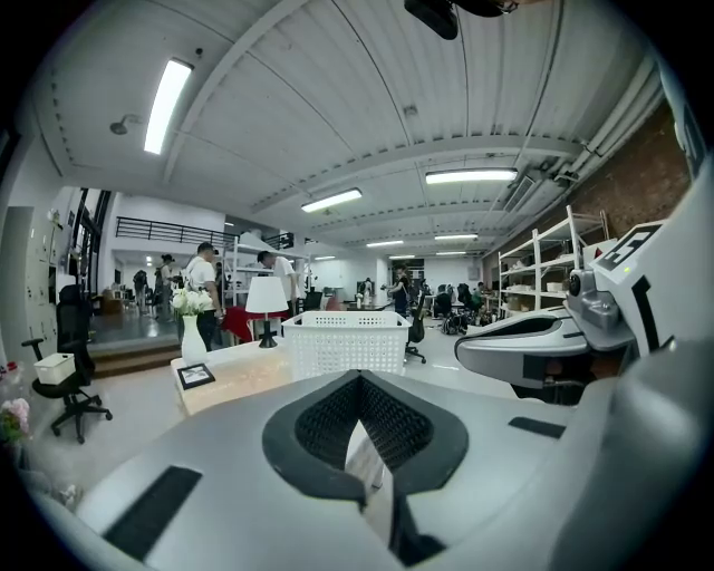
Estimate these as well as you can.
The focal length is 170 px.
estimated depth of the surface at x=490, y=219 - 345.1cm
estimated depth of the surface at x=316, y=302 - 358.5cm
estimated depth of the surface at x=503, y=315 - 337.6cm
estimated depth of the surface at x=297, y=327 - 41.8cm
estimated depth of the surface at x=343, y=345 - 42.0cm
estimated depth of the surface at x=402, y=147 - 176.6cm
